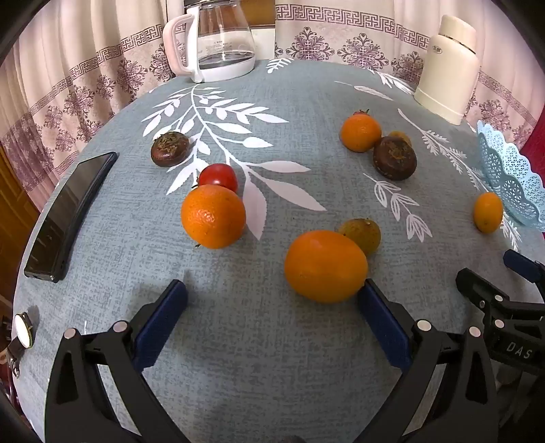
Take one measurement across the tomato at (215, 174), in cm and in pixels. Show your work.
Actual span ≈ 2.6 cm
Endpoints: (200, 172), (237, 179)
Span in the image = √((237 − 200)² + (179 − 172)²) = 38 px
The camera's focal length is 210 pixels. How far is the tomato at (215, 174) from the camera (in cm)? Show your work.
Distance from the camera = focal length × actual span ÷ span in the image = 210 × 2.6 ÷ 38 = 14.4 cm
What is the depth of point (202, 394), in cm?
7.5
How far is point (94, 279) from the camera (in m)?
0.108
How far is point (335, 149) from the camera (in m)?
0.185
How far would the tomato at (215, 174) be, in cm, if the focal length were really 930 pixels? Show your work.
Distance from the camera = focal length × actual span ÷ span in the image = 930 × 2.6 ÷ 38 = 63.6 cm
